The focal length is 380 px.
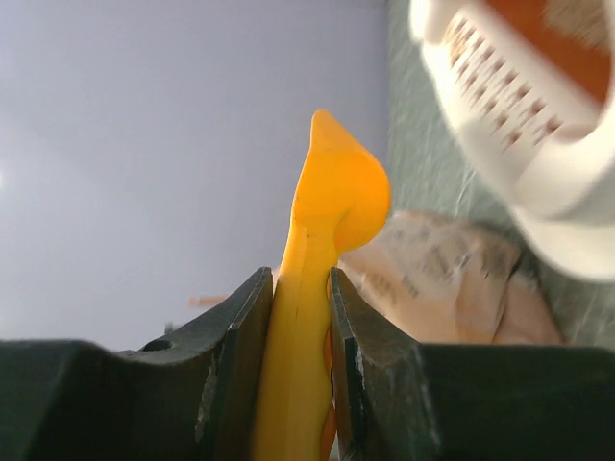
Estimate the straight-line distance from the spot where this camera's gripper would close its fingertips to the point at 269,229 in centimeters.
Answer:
70.5

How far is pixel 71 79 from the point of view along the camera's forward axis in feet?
2.70

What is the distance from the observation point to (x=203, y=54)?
0.85 m

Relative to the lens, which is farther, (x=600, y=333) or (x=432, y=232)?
(x=432, y=232)

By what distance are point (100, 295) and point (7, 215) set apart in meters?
0.26

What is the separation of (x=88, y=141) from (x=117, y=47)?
0.728 ft

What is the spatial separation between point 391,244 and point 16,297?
2.790 ft

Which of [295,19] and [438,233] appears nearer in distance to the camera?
[438,233]

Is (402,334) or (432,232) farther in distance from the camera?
(432,232)

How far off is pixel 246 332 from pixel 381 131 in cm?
84.6

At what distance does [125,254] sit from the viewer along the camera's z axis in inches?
32.09

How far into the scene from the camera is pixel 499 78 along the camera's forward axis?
0.679 ft

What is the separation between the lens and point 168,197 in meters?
0.83

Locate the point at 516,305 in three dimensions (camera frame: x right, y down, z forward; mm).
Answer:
(167, 64, 311)

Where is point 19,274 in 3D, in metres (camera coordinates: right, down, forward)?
(-0.630, 0.097, 0.796)

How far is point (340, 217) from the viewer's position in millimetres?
175

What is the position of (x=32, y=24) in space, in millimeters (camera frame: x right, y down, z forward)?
(-619, -448, 820)

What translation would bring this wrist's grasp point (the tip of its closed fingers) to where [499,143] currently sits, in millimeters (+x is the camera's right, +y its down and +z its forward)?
(103, -64, 50)

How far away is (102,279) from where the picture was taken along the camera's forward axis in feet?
2.66

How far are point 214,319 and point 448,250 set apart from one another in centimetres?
26.4

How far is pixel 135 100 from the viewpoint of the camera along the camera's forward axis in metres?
0.83

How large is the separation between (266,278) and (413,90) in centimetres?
62.8

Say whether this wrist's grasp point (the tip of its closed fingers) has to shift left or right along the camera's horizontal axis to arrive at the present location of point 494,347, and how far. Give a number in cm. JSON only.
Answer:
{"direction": "right", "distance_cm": 2.1}

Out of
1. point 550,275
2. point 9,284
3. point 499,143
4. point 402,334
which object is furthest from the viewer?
point 9,284

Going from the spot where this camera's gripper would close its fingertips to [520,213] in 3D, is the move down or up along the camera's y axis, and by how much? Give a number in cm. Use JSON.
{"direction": "up", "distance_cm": 2.6}

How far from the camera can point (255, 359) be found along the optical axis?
0.328 ft

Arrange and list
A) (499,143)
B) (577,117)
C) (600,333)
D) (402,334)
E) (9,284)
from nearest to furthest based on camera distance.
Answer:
1. (402,334)
2. (577,117)
3. (499,143)
4. (600,333)
5. (9,284)
